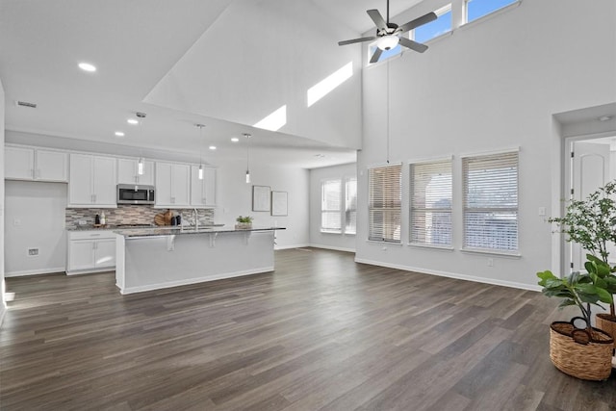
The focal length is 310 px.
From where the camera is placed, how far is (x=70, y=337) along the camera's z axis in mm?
3006

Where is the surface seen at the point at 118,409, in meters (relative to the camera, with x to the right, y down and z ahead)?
(-1.16, 1.25, 1.92)

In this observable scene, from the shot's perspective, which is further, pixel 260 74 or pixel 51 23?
pixel 260 74

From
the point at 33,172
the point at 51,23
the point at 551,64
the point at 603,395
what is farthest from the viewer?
the point at 33,172

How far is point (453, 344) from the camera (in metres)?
2.86

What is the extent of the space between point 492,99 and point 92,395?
6291 mm

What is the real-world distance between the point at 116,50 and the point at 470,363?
4135 mm

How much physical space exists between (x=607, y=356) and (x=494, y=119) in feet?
13.1

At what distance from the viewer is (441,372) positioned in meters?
2.37

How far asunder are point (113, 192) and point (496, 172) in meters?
7.26

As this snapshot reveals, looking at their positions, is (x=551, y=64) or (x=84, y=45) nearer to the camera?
(x=84, y=45)

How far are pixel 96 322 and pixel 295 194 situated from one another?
7.19 m

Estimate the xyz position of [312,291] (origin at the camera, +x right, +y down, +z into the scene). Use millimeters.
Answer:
(64, 1275, 4672)

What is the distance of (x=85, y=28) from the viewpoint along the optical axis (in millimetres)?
2572

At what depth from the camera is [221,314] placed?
12.1 feet

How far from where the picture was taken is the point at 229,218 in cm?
863

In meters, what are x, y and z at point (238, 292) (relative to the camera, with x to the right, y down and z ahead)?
(-1.03, 1.28, 4.64)

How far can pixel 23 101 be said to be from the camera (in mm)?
4281

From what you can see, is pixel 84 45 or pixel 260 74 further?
pixel 260 74

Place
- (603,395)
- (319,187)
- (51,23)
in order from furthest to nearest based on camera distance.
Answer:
(319,187) → (51,23) → (603,395)

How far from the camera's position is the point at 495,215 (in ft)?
17.1

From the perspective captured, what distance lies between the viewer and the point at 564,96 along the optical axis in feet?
14.8

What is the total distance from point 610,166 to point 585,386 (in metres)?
4.32
